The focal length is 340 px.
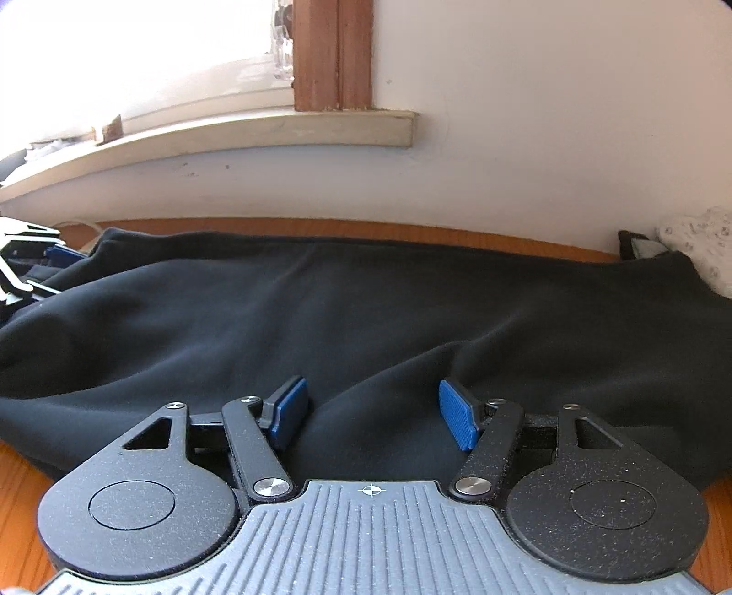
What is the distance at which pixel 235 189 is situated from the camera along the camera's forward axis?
350 millimetres

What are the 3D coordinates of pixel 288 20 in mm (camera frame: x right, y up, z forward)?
(-79, 304, 257)

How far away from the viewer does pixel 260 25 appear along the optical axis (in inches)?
12.34

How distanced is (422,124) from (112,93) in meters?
0.501

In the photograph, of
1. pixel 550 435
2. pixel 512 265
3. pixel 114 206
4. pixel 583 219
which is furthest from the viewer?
pixel 114 206

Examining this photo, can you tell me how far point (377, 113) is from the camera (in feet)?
0.833

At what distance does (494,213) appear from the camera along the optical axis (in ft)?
1.055

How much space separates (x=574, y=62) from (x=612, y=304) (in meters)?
0.229

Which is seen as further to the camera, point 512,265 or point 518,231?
point 518,231

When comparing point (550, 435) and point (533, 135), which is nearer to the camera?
point (550, 435)

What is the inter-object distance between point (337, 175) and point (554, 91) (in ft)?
0.765

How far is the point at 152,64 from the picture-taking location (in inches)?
13.55

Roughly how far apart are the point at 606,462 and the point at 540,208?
12.30 inches

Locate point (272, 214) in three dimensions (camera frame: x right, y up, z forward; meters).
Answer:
(-0.102, 0.107, 0.363)

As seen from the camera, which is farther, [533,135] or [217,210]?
[217,210]

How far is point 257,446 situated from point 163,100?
52.5cm

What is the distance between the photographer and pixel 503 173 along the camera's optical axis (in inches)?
11.61

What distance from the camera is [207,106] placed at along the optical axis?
37.6cm

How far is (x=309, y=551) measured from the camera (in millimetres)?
42

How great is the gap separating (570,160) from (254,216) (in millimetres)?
345

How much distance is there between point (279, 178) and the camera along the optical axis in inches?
13.24

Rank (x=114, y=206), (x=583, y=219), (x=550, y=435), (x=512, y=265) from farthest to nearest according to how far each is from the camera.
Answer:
(x=114, y=206)
(x=583, y=219)
(x=512, y=265)
(x=550, y=435)

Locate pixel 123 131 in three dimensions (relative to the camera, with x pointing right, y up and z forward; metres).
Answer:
(-0.384, 0.286, 0.391)
